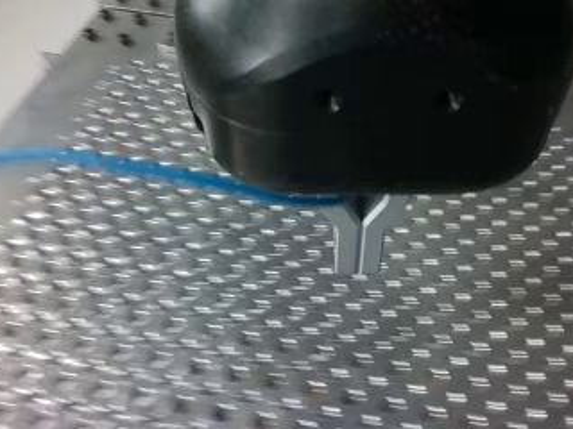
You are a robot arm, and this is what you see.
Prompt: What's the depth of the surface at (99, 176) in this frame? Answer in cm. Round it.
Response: 35 centimeters

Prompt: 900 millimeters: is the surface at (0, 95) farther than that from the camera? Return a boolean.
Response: false

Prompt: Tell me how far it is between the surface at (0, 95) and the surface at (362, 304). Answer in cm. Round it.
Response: 31 centimeters

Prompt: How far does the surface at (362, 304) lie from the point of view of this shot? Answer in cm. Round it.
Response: 30 centimeters

